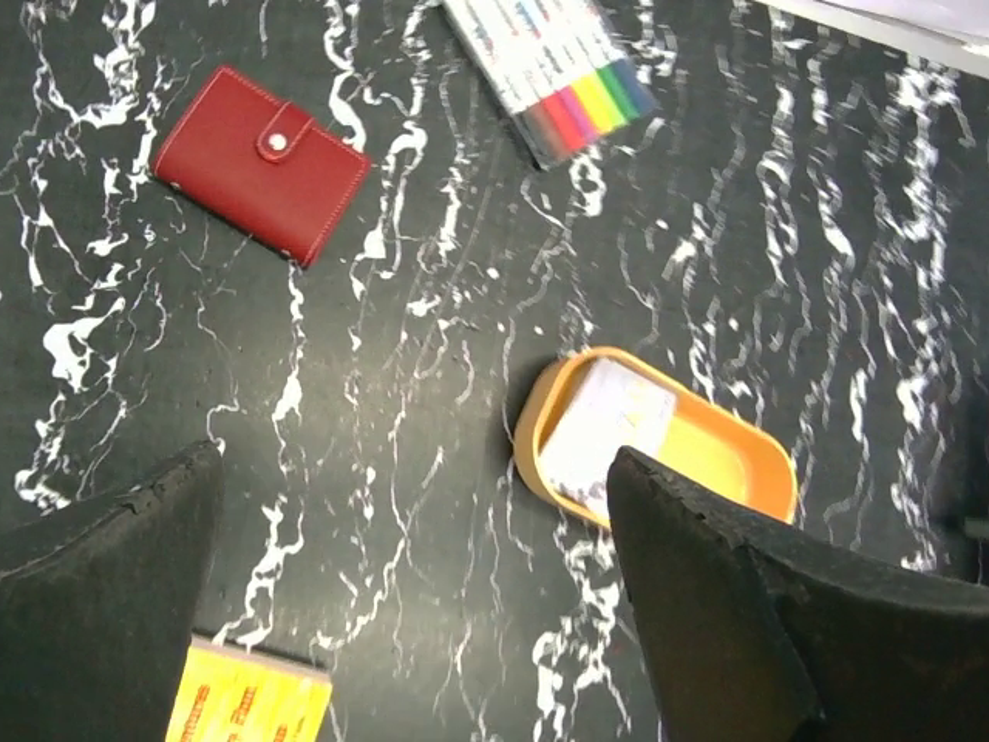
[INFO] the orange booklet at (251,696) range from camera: 366 millimeters
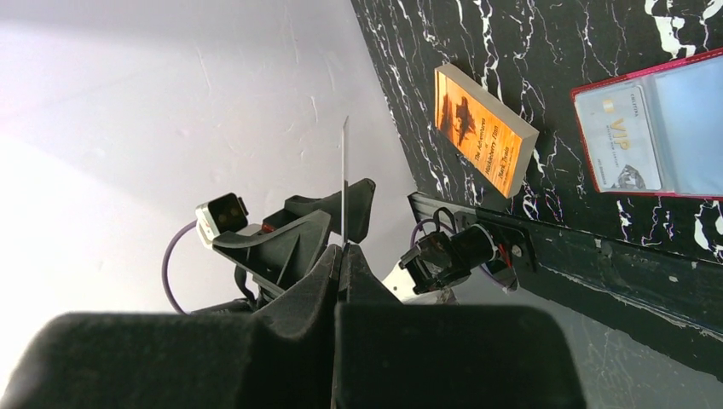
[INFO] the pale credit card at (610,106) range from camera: 306 millimeters
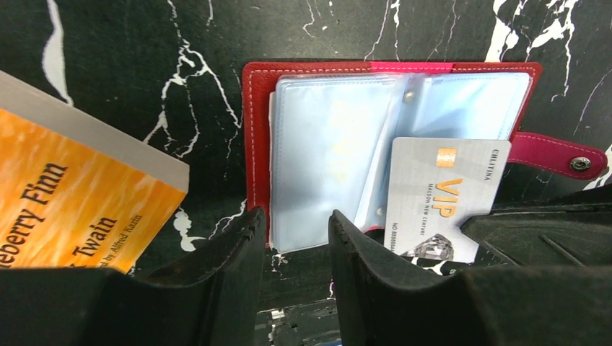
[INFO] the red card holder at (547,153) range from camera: 183 millimeters
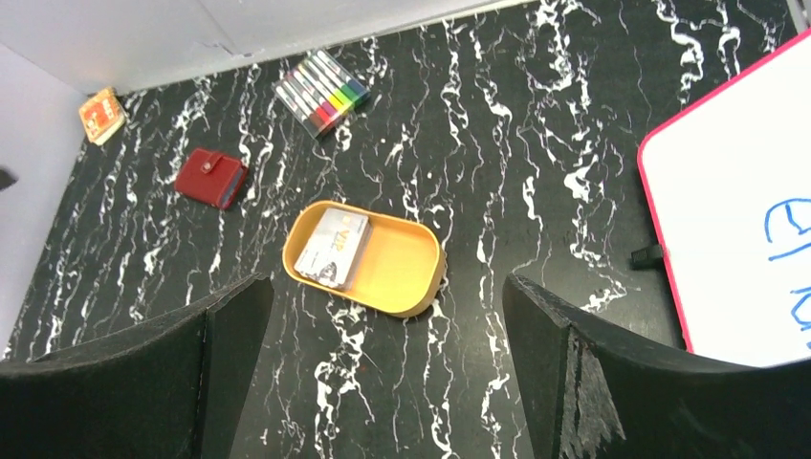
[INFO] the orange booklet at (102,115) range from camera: 775 millimeters
